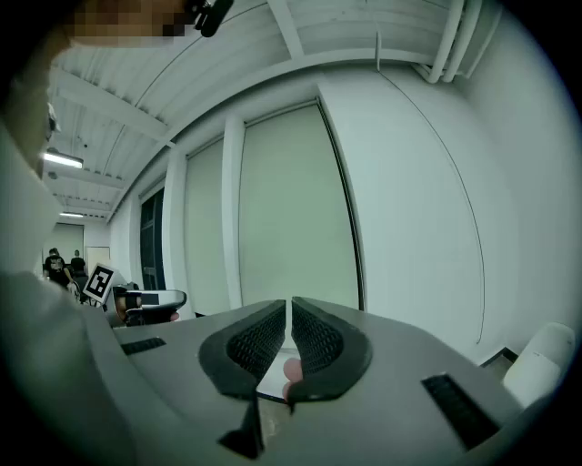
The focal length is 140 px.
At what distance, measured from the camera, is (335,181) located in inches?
34.64

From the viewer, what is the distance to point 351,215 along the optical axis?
808mm

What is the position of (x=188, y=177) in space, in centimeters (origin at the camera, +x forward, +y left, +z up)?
(146.0, 127.5, 68.5)

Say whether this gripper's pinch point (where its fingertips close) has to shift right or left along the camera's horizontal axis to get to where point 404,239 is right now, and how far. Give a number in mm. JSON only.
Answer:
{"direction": "right", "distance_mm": 618}

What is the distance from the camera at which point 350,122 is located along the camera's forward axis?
0.731 m

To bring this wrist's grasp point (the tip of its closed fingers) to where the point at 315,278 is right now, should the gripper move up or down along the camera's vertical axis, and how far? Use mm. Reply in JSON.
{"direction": "down", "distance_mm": 250}

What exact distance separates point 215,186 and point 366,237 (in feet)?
4.448

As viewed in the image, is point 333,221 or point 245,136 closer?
point 333,221

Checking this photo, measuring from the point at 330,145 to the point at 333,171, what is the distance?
0.787ft

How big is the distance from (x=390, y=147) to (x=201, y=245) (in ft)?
5.728

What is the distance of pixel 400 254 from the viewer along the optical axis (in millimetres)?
604

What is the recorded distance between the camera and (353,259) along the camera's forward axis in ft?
2.536

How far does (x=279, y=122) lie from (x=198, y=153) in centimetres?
110.9

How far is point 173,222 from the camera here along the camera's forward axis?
4.255 feet

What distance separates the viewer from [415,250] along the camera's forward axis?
579mm

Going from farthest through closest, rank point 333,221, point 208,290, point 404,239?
1. point 208,290
2. point 333,221
3. point 404,239

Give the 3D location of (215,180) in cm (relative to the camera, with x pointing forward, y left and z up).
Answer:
(125.6, 75.0, 51.0)

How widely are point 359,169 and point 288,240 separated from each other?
62.4cm

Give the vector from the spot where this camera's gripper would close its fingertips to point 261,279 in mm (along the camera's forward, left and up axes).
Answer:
(842, 191, -300)

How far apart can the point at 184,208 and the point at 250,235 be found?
1.103 meters

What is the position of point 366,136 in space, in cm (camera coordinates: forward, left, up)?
(69.9, -48.4, 59.6)

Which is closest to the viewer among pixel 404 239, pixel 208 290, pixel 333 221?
pixel 404 239

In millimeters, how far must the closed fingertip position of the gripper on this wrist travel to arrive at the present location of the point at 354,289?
807

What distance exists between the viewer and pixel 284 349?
87.4cm

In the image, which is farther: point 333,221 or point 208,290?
point 208,290

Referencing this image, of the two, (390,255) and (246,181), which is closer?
(390,255)

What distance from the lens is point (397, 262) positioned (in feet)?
1.986
